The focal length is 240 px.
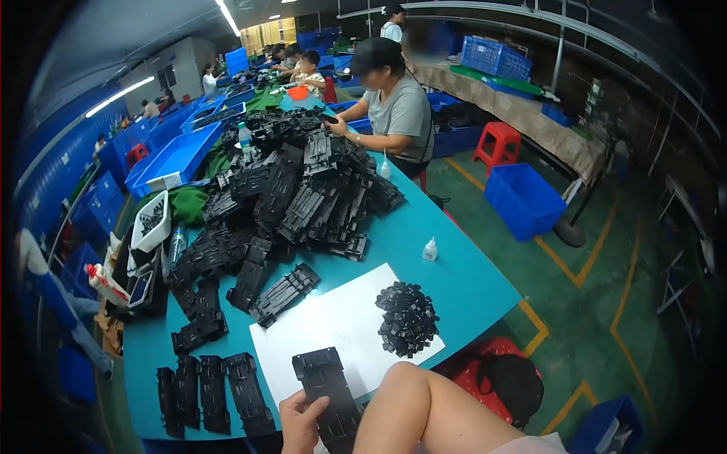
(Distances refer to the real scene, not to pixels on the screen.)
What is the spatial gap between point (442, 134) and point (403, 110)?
4.460 feet

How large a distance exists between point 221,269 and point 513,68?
329.7cm

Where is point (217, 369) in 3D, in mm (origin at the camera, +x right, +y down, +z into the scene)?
(-350, 330, 359)

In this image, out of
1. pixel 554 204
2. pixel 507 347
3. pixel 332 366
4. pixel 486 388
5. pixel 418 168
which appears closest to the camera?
pixel 332 366

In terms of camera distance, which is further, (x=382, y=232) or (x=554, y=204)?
(x=554, y=204)

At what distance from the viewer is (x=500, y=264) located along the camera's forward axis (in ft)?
4.573

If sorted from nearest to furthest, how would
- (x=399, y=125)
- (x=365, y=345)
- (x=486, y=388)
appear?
(x=365, y=345), (x=486, y=388), (x=399, y=125)

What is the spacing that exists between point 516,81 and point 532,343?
2314 mm

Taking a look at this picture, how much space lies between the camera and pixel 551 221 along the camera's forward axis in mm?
1496

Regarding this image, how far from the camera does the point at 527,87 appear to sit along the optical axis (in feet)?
5.456

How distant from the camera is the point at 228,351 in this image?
40.4cm

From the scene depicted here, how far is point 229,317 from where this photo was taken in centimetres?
47.7

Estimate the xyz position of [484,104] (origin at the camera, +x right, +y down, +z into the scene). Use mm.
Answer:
(1213, -1289, 2119)

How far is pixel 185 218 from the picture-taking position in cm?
63.5

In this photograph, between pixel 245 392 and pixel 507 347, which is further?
pixel 507 347

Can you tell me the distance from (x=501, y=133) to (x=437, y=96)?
152.0cm

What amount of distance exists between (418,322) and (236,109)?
1725mm

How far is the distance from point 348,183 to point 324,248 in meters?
0.180

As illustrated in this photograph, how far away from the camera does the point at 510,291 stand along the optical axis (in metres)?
0.501

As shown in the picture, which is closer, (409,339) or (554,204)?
(409,339)

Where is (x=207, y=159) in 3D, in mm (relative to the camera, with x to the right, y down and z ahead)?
(-846, -324, 942)

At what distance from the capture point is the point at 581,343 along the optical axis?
95.1cm

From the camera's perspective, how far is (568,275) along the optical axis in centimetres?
129.0
